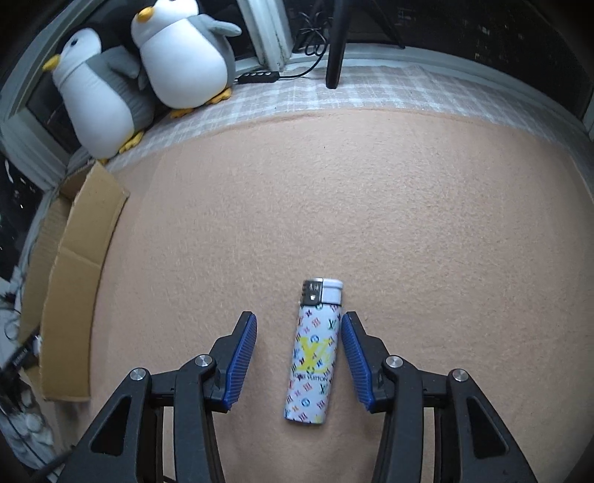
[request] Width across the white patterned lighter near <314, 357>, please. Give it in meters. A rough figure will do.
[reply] About 0.02 m across.
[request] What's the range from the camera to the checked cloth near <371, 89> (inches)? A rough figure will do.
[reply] It's 8 in away.
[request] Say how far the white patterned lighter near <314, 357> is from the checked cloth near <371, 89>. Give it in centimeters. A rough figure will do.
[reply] Somewhere around 29 cm.
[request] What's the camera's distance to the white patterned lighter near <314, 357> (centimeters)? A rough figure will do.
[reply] 11 cm from the camera.
